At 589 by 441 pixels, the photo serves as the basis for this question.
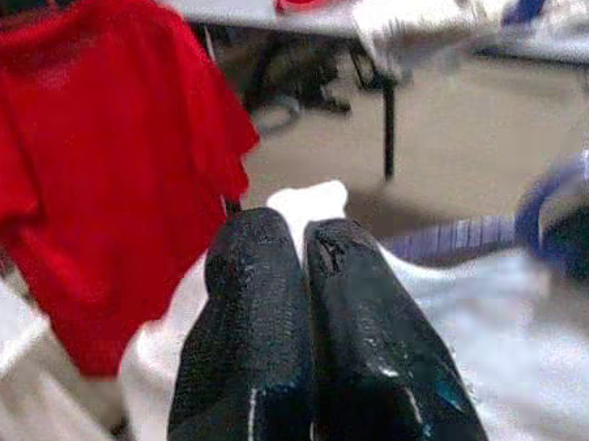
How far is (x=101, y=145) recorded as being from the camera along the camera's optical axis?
65.5 centimetres

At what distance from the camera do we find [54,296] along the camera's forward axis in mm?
799

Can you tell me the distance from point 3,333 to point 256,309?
48.5 centimetres

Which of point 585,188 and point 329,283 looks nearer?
point 329,283

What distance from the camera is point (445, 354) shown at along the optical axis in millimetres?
67

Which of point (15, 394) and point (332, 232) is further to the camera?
point (15, 394)

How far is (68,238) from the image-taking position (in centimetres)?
74.2

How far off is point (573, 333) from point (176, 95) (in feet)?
1.824

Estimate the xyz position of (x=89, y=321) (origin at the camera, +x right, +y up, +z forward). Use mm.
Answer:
(-336, -167, 847)

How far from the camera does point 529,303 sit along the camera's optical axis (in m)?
0.175

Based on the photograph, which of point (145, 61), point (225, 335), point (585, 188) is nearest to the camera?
point (225, 335)

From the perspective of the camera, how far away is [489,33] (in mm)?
479

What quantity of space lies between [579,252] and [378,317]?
13.0cm

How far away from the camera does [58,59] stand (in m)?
0.582

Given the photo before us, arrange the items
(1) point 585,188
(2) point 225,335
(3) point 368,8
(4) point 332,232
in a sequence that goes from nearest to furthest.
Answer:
(2) point 225,335 < (4) point 332,232 < (1) point 585,188 < (3) point 368,8

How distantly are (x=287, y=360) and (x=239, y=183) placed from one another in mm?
665

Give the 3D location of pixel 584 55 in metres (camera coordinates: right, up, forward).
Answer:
(0.238, 0.136, 0.447)

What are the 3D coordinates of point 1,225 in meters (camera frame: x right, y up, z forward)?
(-0.399, -0.007, 0.689)

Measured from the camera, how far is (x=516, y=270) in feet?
0.575

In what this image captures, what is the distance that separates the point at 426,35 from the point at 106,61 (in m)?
0.362

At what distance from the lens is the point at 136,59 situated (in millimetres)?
606

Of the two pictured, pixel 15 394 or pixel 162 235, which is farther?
pixel 162 235
